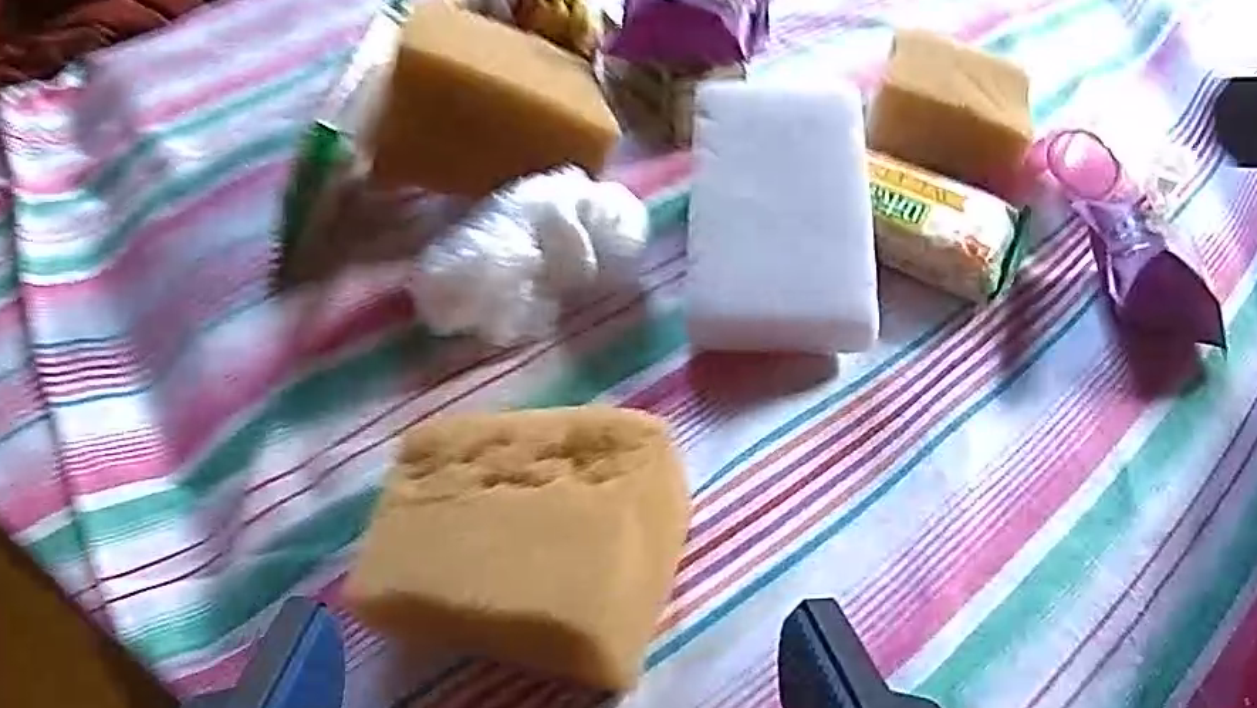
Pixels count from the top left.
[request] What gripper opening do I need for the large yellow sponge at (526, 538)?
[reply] Something like 7.1 cm.
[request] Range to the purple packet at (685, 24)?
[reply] That's 30.2 cm.
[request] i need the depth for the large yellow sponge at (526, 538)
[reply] Depth: 18.5 cm.
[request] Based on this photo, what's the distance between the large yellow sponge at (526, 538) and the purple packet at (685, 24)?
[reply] 20.8 cm or so.
